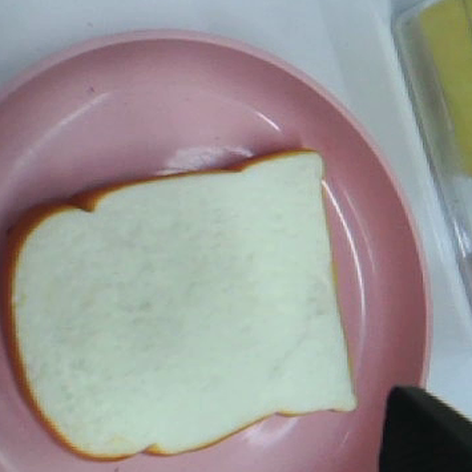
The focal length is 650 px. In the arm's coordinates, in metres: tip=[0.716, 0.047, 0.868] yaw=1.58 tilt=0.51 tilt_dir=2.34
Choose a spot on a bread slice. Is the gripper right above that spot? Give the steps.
Bread slice: at (170, 303)
Going straight down, the gripper lands at: (45, 350)
Offset right in the picture ≈ 0.045 m
Offset up in the picture ≈ 0.016 m
Picture right, in the arm's axes = (cos(yaw), sin(yaw)) = (cos(1.58), sin(1.58)) = (-0.009, 1.000)
Picture up, in the arm's axes = (-sin(yaw), cos(yaw)) = (-1.000, -0.009)
Move = offset right × picture right + offset up × picture up = 0.045 × (-0.009, 1.000) + 0.016 × (-1.000, -0.009) = (-0.016, 0.045) m
New position = tip + move = (0.716, 0.047) + (-0.016, 0.045) = (0.700, 0.092) m
Length of the move = √((-0.016)² + 0.045²) = 0.048 m
Lined up (within 0.02 m)? 0.048 ≥ 0.02, so no
